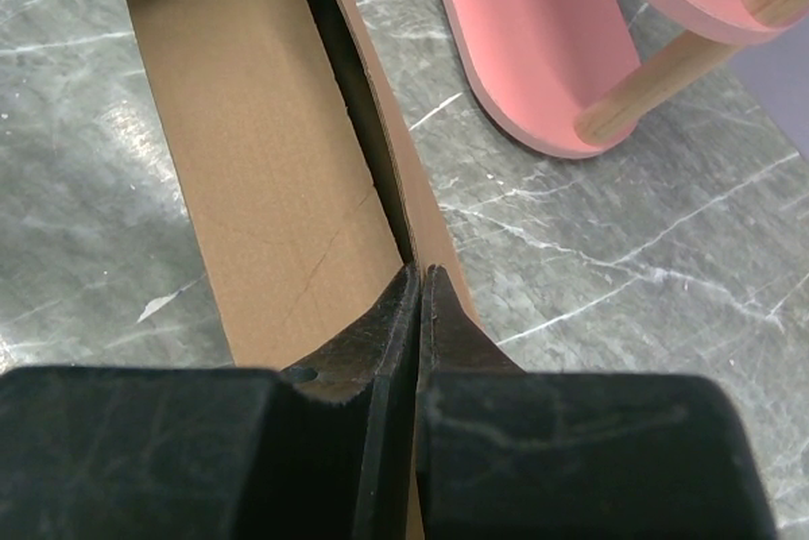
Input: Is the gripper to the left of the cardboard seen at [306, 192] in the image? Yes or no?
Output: no
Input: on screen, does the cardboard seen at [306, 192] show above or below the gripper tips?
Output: In the picture, the cardboard seen at [306, 192] is above the gripper tips.
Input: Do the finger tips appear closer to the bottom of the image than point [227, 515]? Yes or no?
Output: No.
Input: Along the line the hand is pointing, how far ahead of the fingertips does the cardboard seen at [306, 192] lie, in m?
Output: Around 0.041 meters to go.
